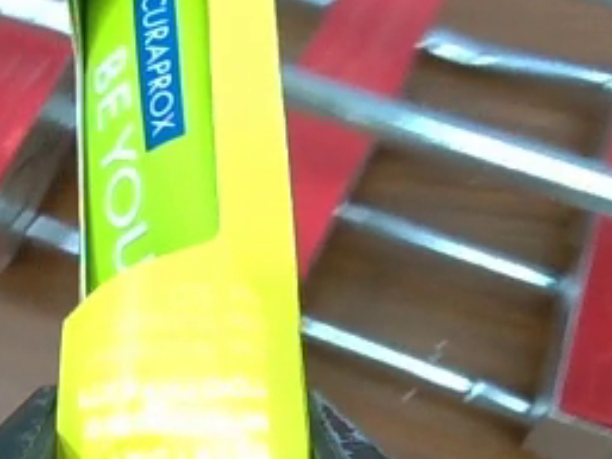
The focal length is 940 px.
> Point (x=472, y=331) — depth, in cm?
It's 40.9 centimetres away.
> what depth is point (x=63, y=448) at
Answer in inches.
4.6 inches from the camera.
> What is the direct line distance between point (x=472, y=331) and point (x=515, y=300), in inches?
About 0.9 inches, straight-line.
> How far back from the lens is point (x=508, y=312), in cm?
Roughly 41.4 centimetres from the viewpoint.
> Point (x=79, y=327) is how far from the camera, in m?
Somewhere near 0.126 metres.
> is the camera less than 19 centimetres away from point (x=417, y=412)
no
